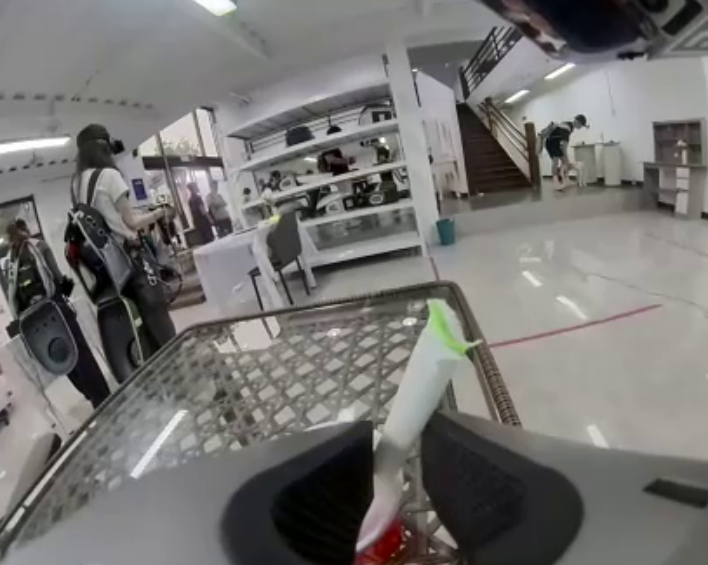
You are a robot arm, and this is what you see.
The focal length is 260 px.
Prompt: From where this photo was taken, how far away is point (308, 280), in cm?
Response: 237.0 centimetres

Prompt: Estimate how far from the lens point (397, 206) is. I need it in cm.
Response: 252.1 centimetres

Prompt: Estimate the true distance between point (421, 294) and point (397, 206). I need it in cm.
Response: 225.0 centimetres

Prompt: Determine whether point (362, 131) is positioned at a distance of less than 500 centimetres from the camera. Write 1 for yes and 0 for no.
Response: 1

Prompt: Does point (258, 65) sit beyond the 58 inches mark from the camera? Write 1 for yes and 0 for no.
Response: 1

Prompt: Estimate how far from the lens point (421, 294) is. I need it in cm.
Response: 43.3 centimetres

